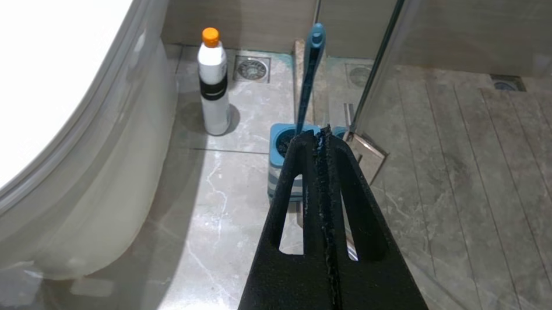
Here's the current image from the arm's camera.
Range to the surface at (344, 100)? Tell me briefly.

Estimated at 36.9 inches.

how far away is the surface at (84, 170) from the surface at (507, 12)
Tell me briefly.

I get 17.9 inches.

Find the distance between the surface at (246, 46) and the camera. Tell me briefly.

41.7 inches.

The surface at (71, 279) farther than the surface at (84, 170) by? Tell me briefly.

I'd say 10.3 inches.

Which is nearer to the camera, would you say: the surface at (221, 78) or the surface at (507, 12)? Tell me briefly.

The surface at (507, 12), I think.

